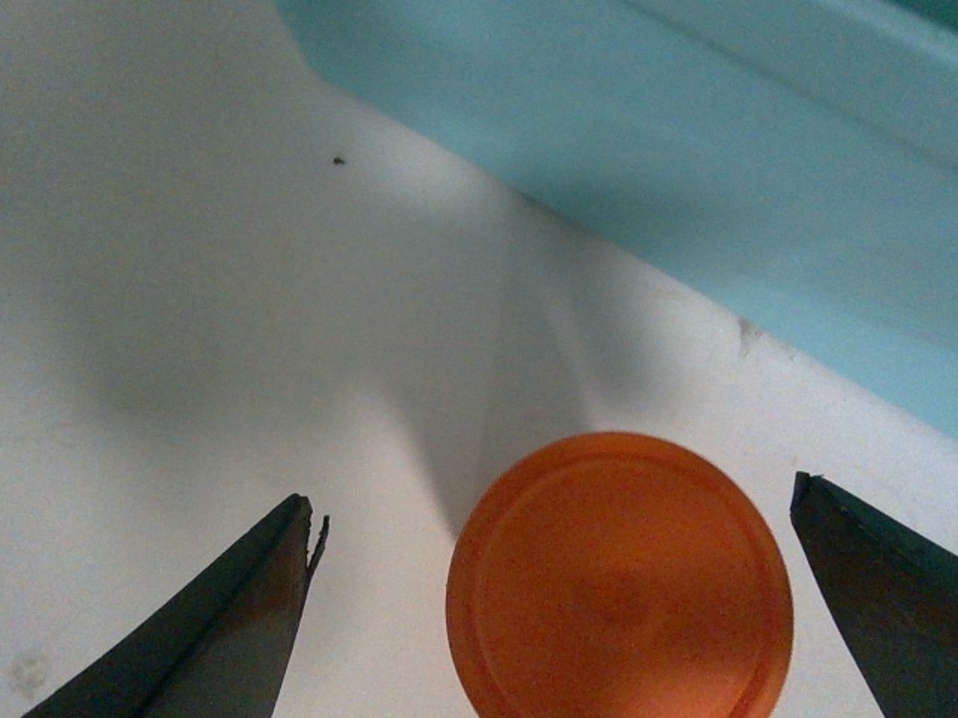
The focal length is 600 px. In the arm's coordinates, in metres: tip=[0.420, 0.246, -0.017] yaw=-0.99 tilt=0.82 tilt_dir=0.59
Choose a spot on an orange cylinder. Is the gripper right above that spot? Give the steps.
Orange cylinder: pixel (620, 576)
Where the gripper would land: (526, 499)
Error right in the picture ≈ 0.012 m
Error up in the picture ≈ -0.011 m
Picture right, in the arm's axes = (cos(yaw), sin(yaw)) = (cos(-0.99), sin(-0.99)) = (0.549, -0.836)
Picture up, in the arm's axes = (-sin(yaw), cos(yaw)) = (0.836, 0.549)
Move = error right × picture right + error up × picture up = 0.012 × (0.549, -0.836) + (-0.011) × (0.836, 0.549) = (-0.003, -0.016) m
Target = tip + move = (0.420, 0.246) + (-0.003, -0.016) = (0.417, 0.230) m
Length of the move = √((-0.003)² + (-0.016)²) = 0.016 m
Lined up (within 0.02 m)? 0.016 < 0.02, so yes
